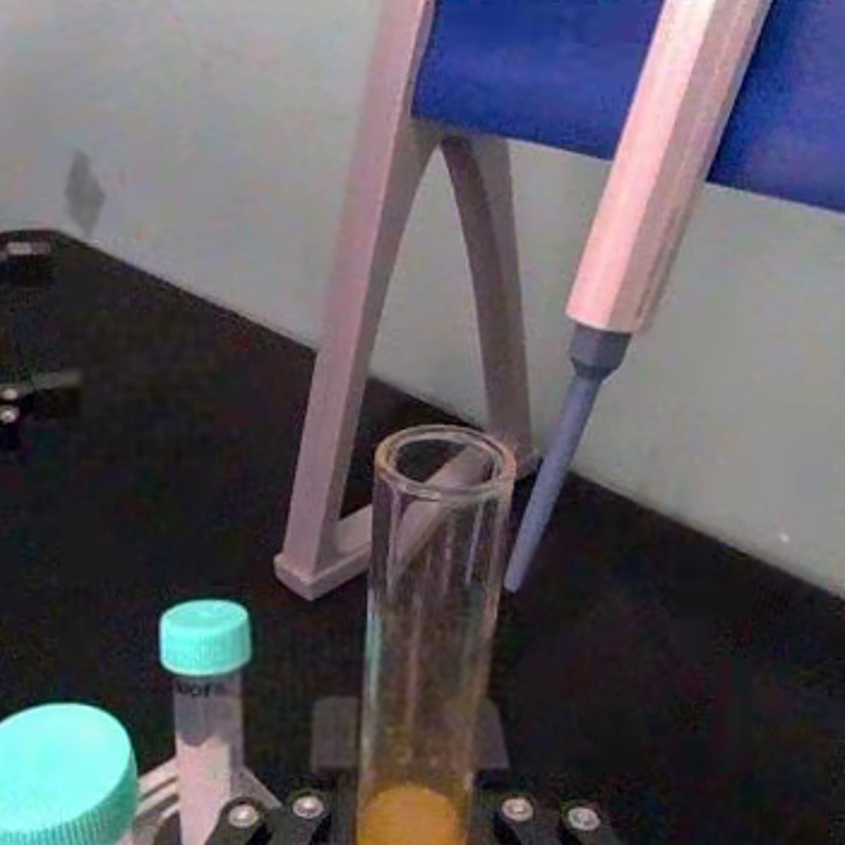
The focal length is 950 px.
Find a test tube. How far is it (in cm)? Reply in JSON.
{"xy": [423, 596], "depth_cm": 11.4}
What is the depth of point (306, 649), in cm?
39.3
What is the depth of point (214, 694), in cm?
22.4
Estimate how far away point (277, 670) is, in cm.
38.1
